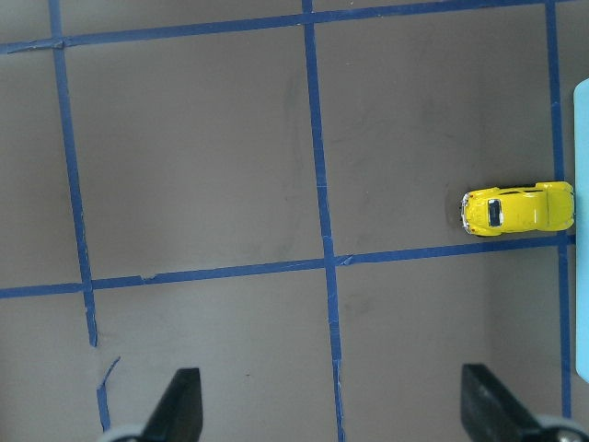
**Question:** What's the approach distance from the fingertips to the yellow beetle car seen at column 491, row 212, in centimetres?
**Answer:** 24.1 centimetres

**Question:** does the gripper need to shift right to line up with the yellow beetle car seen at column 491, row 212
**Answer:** Yes

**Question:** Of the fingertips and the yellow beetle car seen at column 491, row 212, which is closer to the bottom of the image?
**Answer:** The fingertips

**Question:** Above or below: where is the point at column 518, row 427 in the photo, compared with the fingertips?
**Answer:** Below

